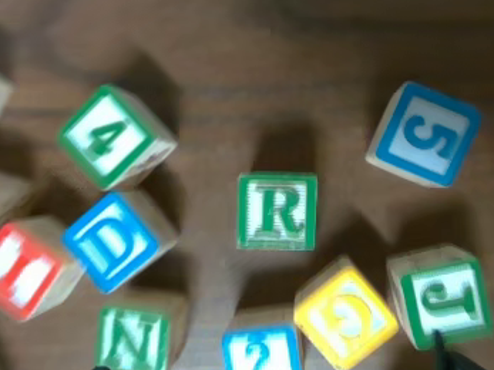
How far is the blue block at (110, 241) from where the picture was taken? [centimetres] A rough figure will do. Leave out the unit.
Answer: 18
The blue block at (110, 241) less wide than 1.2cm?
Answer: no
